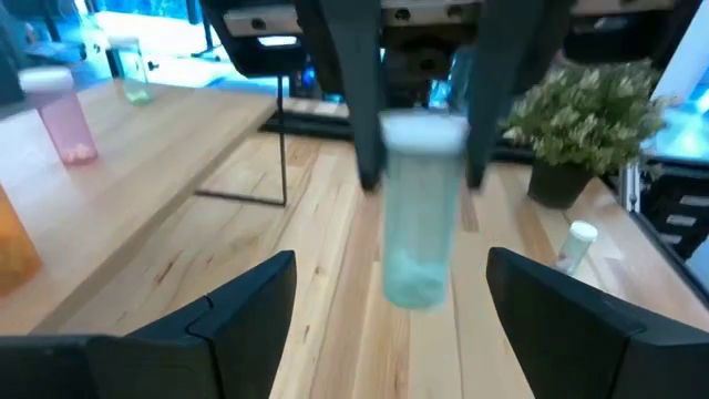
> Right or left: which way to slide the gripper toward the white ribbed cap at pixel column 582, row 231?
right
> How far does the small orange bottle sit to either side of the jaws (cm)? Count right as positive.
-16.9
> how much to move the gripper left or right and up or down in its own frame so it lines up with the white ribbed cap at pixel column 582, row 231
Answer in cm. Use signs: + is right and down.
23.2, 10.5
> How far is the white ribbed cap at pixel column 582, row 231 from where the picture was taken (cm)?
38.6
